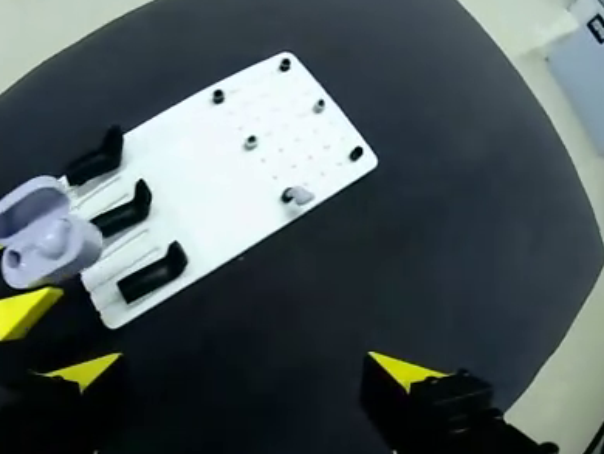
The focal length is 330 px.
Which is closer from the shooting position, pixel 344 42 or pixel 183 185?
pixel 183 185

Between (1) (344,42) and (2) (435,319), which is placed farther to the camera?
(1) (344,42)

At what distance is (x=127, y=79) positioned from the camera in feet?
0.964

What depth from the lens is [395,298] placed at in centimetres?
29.7

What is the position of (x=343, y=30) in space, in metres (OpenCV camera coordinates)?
(0.059, -0.246, 0.356)

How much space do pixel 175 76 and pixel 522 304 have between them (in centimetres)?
47.4

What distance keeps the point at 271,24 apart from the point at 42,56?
316 mm

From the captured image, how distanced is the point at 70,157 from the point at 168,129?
0.109 metres

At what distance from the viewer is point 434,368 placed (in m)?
0.291

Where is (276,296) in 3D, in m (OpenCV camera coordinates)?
(-0.021, 0.060, 0.277)

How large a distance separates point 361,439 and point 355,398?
0.046 meters

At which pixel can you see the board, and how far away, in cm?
(245, 149), 29.4 cm

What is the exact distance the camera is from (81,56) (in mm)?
291

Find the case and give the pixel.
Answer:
(45, 233)

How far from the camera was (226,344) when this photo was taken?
261mm

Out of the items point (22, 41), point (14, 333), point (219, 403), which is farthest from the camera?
point (22, 41)

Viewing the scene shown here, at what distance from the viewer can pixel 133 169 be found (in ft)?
0.889

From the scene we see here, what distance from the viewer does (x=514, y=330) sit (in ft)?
1.043

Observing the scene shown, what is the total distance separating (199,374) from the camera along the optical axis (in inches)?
9.87
